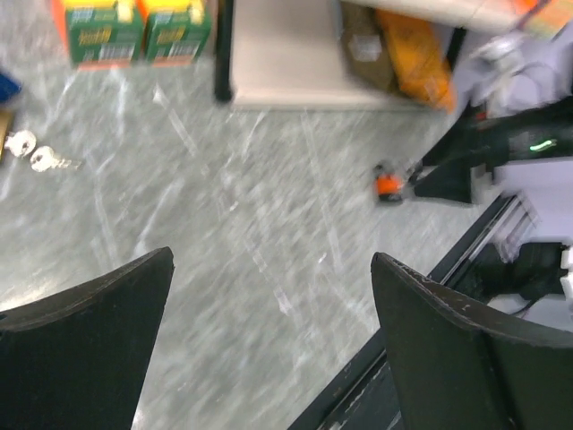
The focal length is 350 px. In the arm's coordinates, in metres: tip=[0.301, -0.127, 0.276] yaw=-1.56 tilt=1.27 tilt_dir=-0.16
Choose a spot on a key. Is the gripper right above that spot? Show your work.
Key: pixel (45, 159)
Where the gripper would land: (161, 306)
Gap right in the image ≈ -0.132 m
Gap up in the image ≈ 0.135 m
Image right, in the arm's axes = (cos(yaw), sin(yaw)) = (cos(-1.56), sin(-1.56)) = (0.011, -1.000)
Image up, in the arm's axes = (-sin(yaw), cos(yaw)) = (1.000, 0.011)
Move = gap right × image right + gap up × image up = -0.132 × (0.011, -1.000) + 0.135 × (1.000, 0.011) = (0.134, 0.133) m
Goal = tip + move = (0.301, -0.127) + (0.134, 0.133) = (0.435, 0.006) m
Distance to move = √(0.134² + 0.133²) = 0.189 m
Lined up (within 0.02 m)? 0.189 ≥ 0.02, so no
